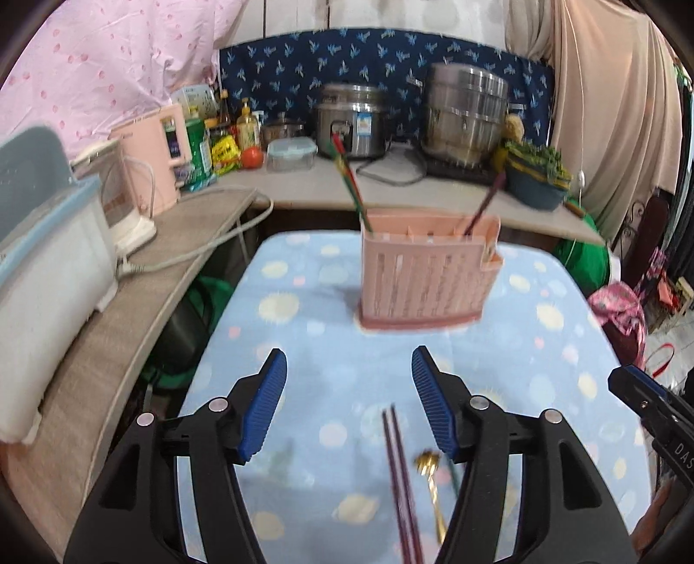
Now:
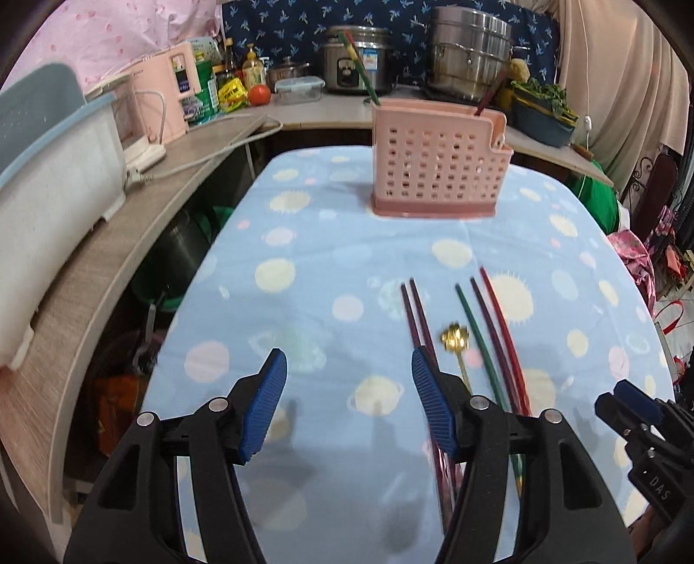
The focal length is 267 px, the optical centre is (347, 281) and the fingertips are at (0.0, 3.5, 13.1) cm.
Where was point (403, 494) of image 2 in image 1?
out of view
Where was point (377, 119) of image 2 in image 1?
[365, 247]
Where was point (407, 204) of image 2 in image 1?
[392, 321]
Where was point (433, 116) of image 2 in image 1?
[422, 246]
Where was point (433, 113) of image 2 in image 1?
[422, 242]
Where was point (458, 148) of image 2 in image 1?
[446, 270]
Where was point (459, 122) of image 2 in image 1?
[448, 248]
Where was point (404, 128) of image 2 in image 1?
[392, 255]
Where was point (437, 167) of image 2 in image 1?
[424, 288]
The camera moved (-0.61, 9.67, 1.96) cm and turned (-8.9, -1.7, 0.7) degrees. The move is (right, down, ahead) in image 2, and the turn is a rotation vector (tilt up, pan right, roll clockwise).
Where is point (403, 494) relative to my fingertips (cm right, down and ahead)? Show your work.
In image 1: out of view, so can't triangulate
Estimated depth ≈ 14.5 cm
Right of the camera ≈ 4.1 cm
Down from the camera ≈ 15.5 cm
From the fingertips = (right, down, depth) - fingertips = (4.1, 15.5, 14.5) - (0.0, 3.5, 13.1) = (4.1, 12.0, 1.4) cm
Would closing now pinch that exact spot? no
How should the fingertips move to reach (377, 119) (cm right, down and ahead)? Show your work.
In image 1: (365, 247)
Lens distortion: too large to triangulate
Estimated depth ≈ 25.0 cm
Right of the camera ≈ 3.2 cm
Down from the camera ≈ -17.5 cm
From the fingertips = (right, down, depth) - fingertips = (3.2, -17.5, 25.0) - (0.0, 3.5, 13.1) = (3.2, -21.0, 11.9) cm
Would closing now pinch that exact spot? no
